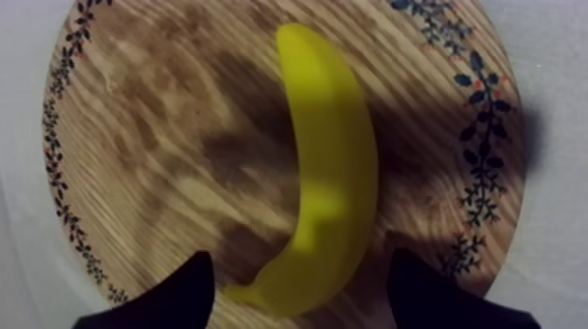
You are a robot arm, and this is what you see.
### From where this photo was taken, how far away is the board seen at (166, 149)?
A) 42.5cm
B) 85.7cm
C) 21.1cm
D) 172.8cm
C

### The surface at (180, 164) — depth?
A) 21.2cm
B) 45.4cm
A

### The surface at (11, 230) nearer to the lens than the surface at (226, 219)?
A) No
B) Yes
A

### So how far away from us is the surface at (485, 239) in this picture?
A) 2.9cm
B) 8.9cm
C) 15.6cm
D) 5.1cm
C

